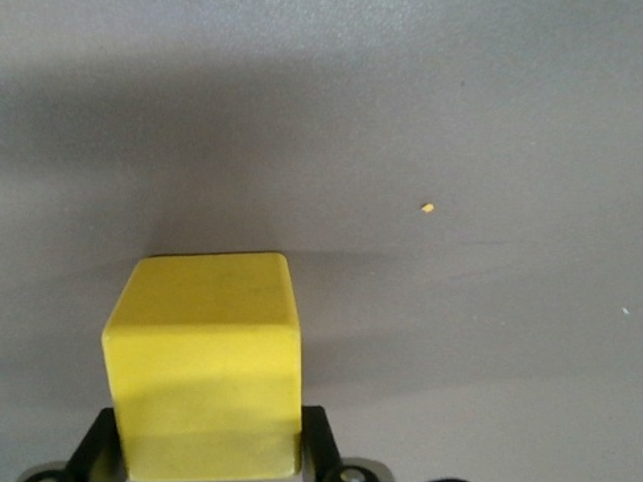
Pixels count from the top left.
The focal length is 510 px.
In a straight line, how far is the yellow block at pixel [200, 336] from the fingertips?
5.2 cm.
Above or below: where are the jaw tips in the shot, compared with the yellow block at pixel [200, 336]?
Below.
